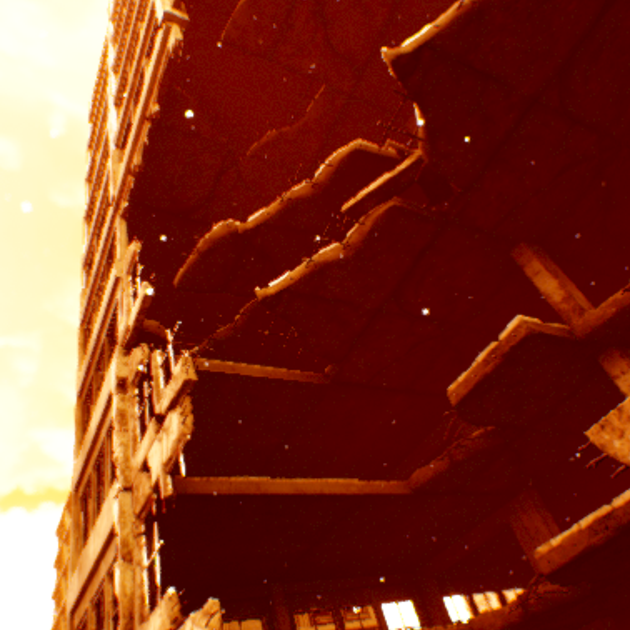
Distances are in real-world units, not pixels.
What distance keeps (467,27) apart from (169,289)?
12465 mm

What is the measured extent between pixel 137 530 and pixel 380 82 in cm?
1252

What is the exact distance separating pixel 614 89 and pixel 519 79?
78.2 inches

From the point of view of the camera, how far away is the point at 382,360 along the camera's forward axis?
13.4 meters

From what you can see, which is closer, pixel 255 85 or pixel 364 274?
pixel 364 274

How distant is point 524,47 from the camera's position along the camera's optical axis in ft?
28.0

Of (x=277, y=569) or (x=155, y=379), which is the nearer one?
(x=155, y=379)

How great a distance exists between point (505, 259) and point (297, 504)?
6943mm

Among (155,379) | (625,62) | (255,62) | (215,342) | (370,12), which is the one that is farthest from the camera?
(255,62)

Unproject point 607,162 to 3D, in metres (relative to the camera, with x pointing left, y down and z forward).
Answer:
(-5.66, -2.96, 10.81)

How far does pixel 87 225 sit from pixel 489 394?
17.5 m

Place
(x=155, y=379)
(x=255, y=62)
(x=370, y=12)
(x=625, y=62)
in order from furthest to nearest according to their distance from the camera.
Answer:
(x=255, y=62), (x=370, y=12), (x=625, y=62), (x=155, y=379)

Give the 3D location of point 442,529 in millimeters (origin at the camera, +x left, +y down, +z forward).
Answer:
(-3358, 5727, 14387)

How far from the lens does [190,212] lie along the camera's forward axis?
1592cm

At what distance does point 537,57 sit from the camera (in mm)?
8734

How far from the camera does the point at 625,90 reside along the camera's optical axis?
384 inches

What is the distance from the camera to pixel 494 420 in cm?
1072

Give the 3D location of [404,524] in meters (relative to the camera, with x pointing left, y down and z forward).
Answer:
(-2.19, 5.23, 13.40)

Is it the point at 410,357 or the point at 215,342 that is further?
the point at 215,342

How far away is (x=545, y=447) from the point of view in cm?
1230

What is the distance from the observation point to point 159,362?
29.0ft

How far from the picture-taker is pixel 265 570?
43.7 feet

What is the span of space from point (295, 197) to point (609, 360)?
7.06 metres
